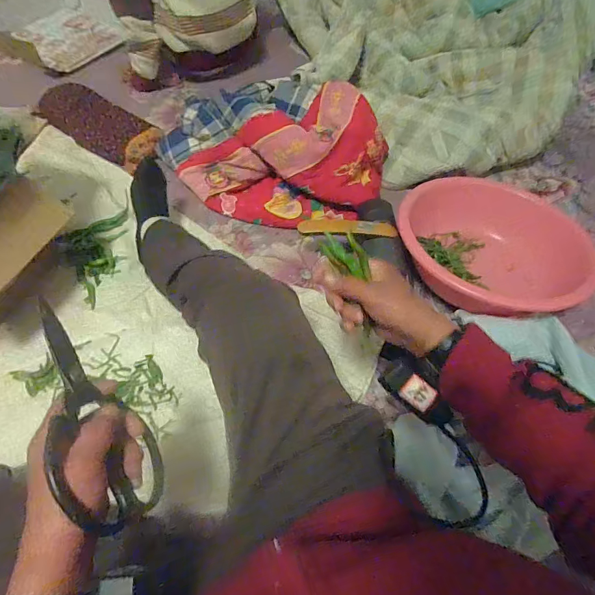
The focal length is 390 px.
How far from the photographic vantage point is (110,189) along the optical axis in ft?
2.68

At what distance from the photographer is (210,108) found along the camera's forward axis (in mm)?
745

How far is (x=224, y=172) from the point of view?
79.3cm

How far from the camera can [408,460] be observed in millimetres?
532

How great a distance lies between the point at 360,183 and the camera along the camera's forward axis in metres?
0.77

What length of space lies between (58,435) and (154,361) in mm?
344

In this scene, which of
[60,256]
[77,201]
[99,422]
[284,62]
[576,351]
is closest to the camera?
[99,422]

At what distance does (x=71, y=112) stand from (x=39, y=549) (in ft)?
3.15

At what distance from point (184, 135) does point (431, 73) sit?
776mm

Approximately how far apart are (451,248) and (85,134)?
0.86m

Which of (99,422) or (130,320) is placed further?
(130,320)

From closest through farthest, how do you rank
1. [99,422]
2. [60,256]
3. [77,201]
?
[99,422] < [60,256] < [77,201]

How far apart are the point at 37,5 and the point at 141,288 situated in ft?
4.55

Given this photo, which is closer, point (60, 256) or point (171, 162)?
point (60, 256)

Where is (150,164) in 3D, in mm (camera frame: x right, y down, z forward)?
(-258, -233, 680)

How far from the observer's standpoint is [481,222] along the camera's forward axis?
99.1 centimetres

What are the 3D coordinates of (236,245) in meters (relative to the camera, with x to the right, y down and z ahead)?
(-0.121, -0.103, 0.761)

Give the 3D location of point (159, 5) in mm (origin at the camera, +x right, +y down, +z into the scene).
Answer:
(-332, -703, 933)

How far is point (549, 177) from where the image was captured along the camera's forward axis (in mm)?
1007

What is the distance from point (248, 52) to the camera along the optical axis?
4.227ft

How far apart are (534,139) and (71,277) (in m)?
1.02

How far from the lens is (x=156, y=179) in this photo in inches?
27.18

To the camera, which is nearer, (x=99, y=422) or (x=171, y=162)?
(x=99, y=422)
